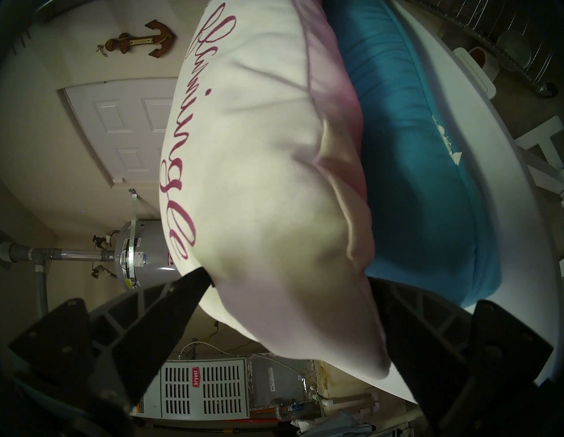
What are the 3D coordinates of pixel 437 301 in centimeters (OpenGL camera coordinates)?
(5.4, -2.9, -7.0)

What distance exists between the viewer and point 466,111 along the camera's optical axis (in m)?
0.14

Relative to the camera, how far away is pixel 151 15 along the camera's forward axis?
2.151ft

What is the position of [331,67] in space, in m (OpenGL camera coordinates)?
(0.027, 0.082, -0.109)

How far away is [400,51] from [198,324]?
2265 mm

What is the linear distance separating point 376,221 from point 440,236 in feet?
0.12

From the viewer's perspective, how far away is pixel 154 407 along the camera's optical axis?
1043mm

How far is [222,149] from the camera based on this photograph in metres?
0.10

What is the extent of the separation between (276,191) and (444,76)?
0.20m

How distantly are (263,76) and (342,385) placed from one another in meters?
1.66

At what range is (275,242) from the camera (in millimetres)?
80

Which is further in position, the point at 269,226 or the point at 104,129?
the point at 104,129

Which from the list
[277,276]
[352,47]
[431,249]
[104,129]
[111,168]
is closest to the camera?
[277,276]

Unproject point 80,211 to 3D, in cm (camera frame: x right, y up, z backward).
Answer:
(-183.6, 6.0, -170.7)

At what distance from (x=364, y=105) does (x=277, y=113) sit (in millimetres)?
98

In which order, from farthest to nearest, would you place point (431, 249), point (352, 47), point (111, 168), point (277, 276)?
1. point (111, 168)
2. point (352, 47)
3. point (431, 249)
4. point (277, 276)

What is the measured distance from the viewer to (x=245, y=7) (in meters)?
0.13

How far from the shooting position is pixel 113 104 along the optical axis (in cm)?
99.2

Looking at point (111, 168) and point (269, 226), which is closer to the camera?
point (269, 226)

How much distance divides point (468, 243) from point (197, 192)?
0.14 metres

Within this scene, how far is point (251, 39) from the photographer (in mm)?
116

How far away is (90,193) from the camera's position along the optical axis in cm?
153.3

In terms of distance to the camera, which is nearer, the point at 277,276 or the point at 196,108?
the point at 277,276
